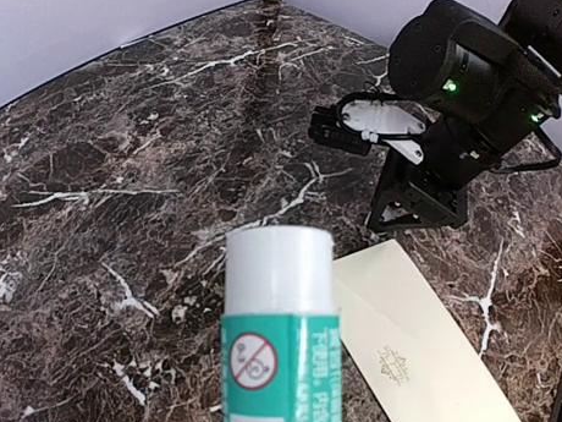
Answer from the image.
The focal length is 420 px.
(1) In three-dimensional space, how far apart are the surface at 381,70 and the surface at 513,113? Give it in metres. Digits only.
Solution: 0.426
(2) which is nearer, the surface at 381,70 or the surface at 109,248
Solution: surface at 109,248
(3) What's the 3D distance the surface at 106,164 to the surface at 215,284? Give it in metres. Digits only.
Solution: 0.182
(4) The surface at 513,113 — depth? Give it in metres. Digits only.
Solution: 0.254
